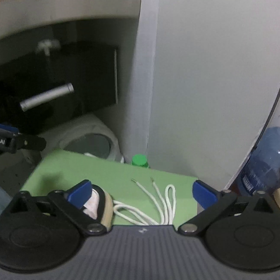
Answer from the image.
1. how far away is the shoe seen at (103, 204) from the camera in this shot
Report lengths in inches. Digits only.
10.5
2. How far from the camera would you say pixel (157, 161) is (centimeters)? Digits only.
54.1
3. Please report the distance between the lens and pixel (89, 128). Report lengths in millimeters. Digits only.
543
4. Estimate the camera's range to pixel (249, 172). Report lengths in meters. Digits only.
0.672
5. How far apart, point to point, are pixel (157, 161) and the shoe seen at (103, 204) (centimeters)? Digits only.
30.6
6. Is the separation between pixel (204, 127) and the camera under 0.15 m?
No.
